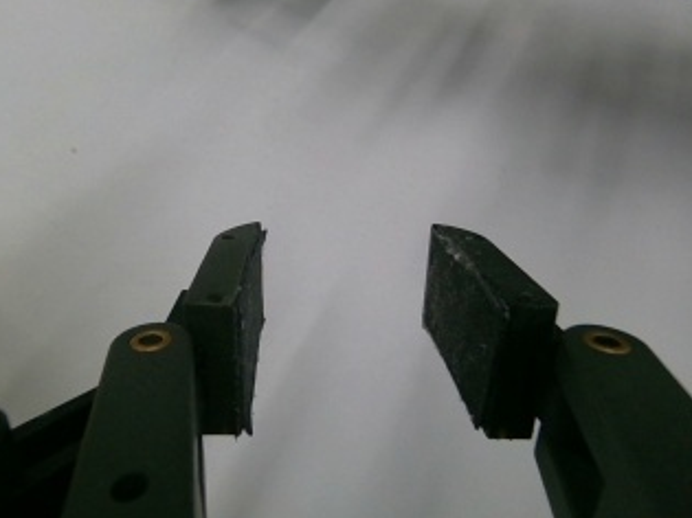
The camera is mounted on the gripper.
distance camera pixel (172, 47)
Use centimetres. Approximately 22.5 centimetres
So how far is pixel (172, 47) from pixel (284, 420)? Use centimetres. Approximately 18.3 centimetres
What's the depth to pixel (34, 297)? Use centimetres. Approximately 15.3 centimetres
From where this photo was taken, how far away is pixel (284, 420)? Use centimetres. Approximately 15.5 centimetres
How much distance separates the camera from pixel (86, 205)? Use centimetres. Approximately 17.4 centimetres
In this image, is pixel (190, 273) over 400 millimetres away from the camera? No
